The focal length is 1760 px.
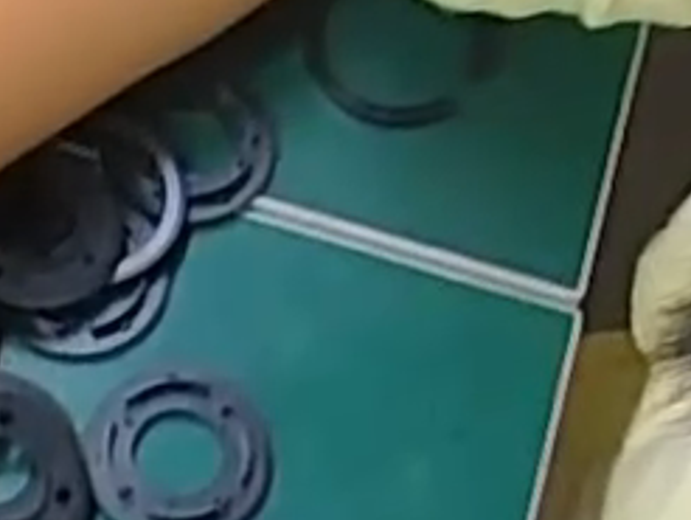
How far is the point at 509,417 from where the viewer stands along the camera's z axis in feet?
1.448

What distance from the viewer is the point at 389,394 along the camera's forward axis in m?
0.439

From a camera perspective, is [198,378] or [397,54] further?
[397,54]

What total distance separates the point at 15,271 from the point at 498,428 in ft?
0.411

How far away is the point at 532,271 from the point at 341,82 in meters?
0.071

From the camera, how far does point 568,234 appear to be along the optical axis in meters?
0.459

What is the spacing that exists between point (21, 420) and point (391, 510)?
3.63 inches

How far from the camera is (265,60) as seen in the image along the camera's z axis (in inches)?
18.34

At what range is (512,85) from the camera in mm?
473

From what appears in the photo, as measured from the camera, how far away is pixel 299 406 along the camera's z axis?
43.3 cm

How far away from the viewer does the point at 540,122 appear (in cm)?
46.9

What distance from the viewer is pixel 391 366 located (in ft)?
1.453

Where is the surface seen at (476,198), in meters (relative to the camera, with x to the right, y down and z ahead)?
(0.034, -0.016, 0.463)

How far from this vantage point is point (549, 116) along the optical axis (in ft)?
1.540

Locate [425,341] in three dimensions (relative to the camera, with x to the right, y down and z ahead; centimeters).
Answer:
(2.0, 2.1, 44.7)

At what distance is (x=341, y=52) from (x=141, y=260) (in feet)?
0.267

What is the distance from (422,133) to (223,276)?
0.222 feet

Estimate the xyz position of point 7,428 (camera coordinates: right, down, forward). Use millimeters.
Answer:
(-80, 40, 410)

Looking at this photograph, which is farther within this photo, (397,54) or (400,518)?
(397,54)

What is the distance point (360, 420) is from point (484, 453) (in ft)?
0.103
